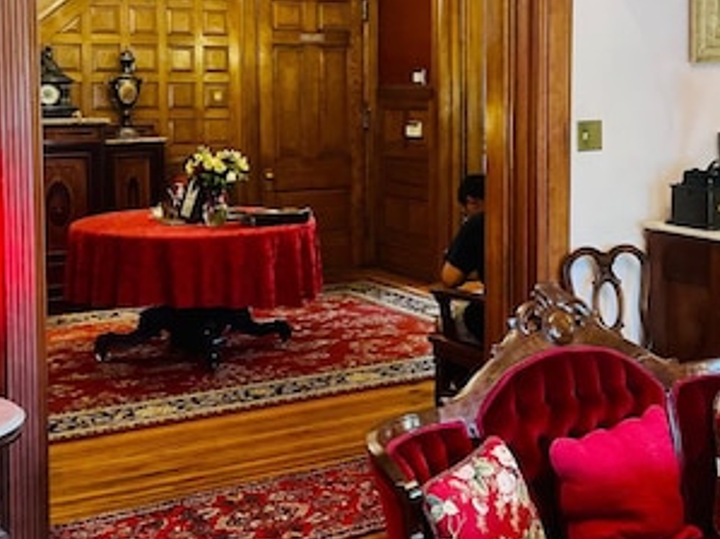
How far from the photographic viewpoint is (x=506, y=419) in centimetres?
295

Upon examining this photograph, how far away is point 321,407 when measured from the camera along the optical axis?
18.6 feet

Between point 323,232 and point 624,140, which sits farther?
point 323,232

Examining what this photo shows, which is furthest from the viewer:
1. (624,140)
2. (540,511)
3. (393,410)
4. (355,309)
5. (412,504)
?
(355,309)

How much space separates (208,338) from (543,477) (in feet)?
12.1

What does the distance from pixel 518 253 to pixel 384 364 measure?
2227 millimetres

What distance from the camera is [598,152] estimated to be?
14.2 ft

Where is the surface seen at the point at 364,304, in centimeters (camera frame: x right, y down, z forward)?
(4, 23, 801)

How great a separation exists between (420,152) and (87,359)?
3010mm

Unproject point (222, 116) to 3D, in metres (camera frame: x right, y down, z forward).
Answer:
(-1.03, -1.15, 8.67)

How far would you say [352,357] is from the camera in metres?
6.58

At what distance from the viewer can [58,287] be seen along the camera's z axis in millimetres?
7942

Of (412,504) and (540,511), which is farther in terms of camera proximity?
(540,511)

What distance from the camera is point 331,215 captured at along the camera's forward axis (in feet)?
29.8

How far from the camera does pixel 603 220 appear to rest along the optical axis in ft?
14.4

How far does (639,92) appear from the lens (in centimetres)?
439

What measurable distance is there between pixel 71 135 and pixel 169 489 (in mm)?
3707

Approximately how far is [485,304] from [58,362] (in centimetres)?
307

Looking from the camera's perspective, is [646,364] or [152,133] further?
[152,133]

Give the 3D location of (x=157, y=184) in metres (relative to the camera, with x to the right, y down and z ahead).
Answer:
(-1.39, -0.60, 8.06)

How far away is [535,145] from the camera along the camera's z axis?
13.8 ft

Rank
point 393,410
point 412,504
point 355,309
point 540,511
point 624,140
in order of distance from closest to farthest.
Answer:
point 412,504 → point 540,511 → point 624,140 → point 393,410 → point 355,309

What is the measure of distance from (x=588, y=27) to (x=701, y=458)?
177 cm
